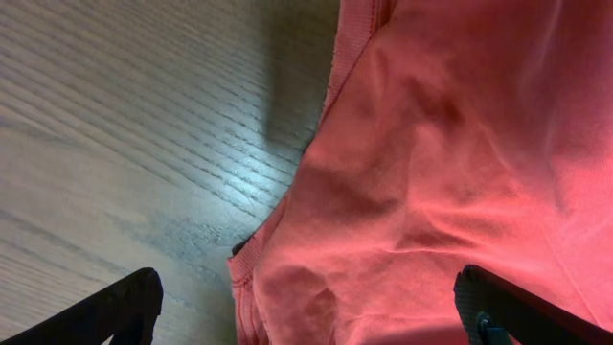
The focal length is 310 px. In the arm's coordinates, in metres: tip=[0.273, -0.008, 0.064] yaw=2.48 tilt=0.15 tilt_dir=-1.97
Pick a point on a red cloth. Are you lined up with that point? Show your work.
Red cloth: pixel (454, 175)
Going straight down, the gripper lands at: (311, 211)
Error right in the picture ≈ 0.064 m
Error up in the picture ≈ 0.019 m
Picture right, in the arm's axes = (cos(yaw), sin(yaw)) = (cos(2.48), sin(2.48)) = (-0.789, 0.614)
Picture up, in the arm's axes = (-sin(yaw), cos(yaw)) = (-0.614, -0.789)
Move = error right · picture right + error up · picture up = 0.064 · (-0.789, 0.614) + 0.019 · (-0.614, -0.789) = (-0.062, 0.024) m
Goal = tip + move = (0.273, -0.008) + (-0.062, 0.024) = (0.211, 0.016) m
Length of the move = √((-0.062)² + 0.024²) = 0.066 m
Lined up (within 0.02 m)? 0.066 ≥ 0.02, so no
